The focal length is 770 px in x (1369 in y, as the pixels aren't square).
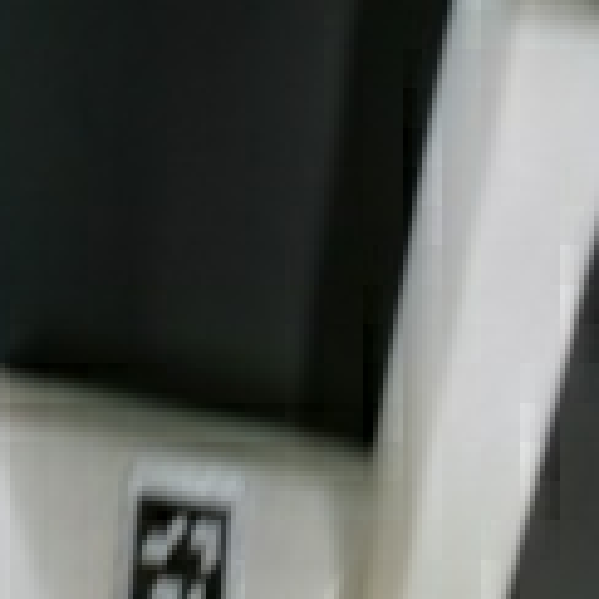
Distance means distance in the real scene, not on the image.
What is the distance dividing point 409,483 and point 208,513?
42 mm

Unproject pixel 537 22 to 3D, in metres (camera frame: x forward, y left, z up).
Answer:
(0.125, -0.037, 0.024)

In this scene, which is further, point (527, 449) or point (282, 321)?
point (282, 321)

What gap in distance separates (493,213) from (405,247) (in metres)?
0.035

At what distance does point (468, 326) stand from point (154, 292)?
0.214ft

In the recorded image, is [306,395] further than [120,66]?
Yes

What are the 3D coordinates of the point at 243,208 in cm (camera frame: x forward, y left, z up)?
(16.0, 1.2, 1.1)

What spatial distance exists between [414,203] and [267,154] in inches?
1.24

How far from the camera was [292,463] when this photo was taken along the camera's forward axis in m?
0.165

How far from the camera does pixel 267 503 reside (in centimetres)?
16.3

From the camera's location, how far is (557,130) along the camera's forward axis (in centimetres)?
13.0

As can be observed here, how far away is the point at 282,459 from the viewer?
0.540 feet

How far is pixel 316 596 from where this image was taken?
16.6cm

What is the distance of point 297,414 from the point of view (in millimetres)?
174

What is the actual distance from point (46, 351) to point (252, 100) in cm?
5.4

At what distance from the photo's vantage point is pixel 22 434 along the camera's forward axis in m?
0.155

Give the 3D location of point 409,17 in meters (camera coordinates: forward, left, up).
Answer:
(0.153, -0.021, 0.031)

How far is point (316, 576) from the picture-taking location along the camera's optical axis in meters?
0.166

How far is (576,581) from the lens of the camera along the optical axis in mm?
196

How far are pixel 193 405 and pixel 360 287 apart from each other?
0.130 feet
